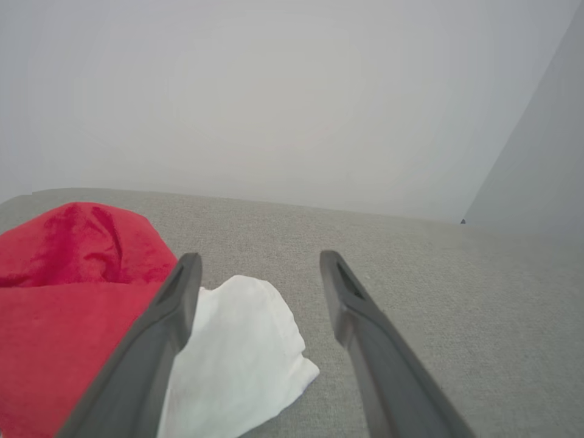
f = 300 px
the spot at (479, 326) depth - 29.0 centimetres.
nearer the camera, the spot at (311, 306) or the spot at (39, 199) - The spot at (311, 306).
direct distance the spot at (311, 306)–the spot at (479, 326) - 15.8 centimetres.
estimated depth of the spot at (239, 306) - 20.4 centimetres.
the spot at (10, 298)/the spot at (549, 41) closer to camera - The spot at (10, 298).
Euclidean distance the spot at (10, 298) to the spot at (266, 198) - 53.5 centimetres.
the spot at (266, 198) depth estimate - 65.8 centimetres.
est. distance the spot at (549, 41) to the spot at (39, 199) - 90.8 centimetres.
